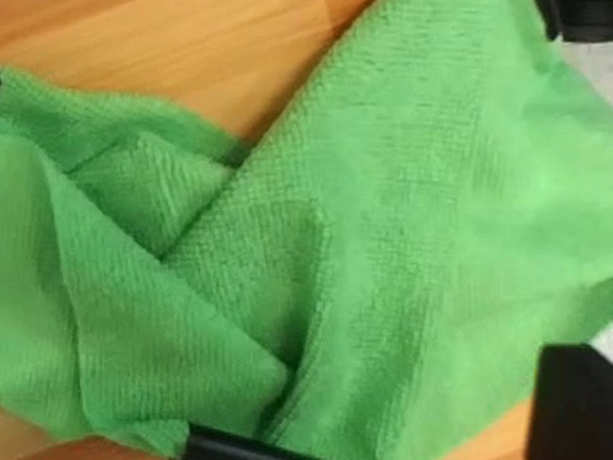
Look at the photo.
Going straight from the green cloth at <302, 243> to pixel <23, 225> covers 0.084 m.
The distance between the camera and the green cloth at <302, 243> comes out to 0.326 m.
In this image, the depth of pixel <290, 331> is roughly 0.332 m.
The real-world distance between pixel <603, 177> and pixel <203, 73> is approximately 0.128 m.
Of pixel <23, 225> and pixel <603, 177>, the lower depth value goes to pixel <23, 225>.
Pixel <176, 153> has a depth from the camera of 0.311 m.
